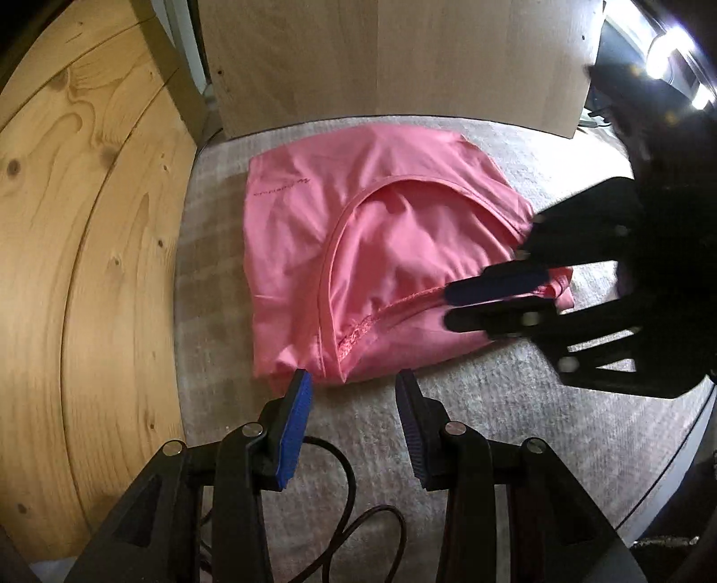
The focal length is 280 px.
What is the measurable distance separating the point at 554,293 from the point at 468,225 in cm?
8.2

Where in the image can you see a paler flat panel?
[403,58]

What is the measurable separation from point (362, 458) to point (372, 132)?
9.35 inches

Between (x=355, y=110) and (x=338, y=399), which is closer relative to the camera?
(x=338, y=399)

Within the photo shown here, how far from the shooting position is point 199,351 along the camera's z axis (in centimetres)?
16.2

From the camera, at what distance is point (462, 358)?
168 millimetres

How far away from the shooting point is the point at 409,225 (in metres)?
0.171

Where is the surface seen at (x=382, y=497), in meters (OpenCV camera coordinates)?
(0.016, 0.119, 0.136)

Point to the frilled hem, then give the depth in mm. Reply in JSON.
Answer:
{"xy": [359, 332], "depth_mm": 153}

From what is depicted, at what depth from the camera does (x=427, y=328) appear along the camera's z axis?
15.6cm

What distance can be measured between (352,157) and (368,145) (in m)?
0.017

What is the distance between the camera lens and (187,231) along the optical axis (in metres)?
0.193

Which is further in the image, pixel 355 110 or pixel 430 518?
pixel 355 110

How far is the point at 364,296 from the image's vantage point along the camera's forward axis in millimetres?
158

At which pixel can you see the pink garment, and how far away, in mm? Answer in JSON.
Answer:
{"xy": [381, 251], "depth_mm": 163}

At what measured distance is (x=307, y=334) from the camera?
147mm

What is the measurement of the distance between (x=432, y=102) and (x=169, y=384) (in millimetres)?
382

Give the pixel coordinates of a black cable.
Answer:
(351, 480)

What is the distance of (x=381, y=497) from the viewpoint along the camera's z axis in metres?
0.136

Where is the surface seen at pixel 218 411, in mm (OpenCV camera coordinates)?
(-87, 70, 150)
